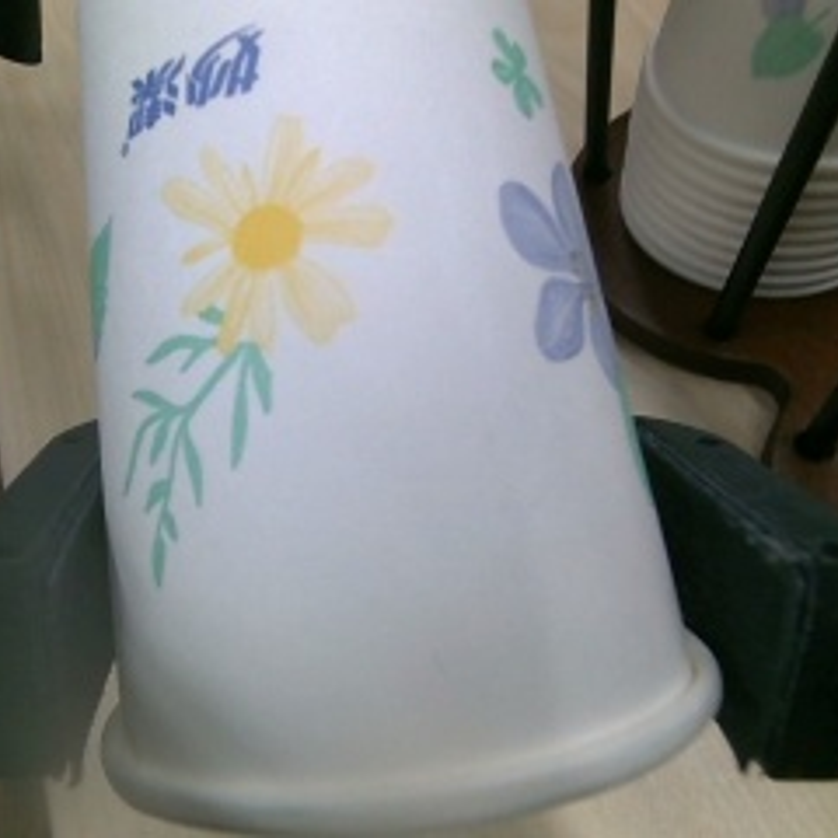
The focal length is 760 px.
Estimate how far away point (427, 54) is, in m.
0.06
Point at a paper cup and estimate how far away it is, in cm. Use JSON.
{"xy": [413, 661], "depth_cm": 4.9}
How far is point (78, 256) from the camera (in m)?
0.28
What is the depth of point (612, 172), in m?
0.23
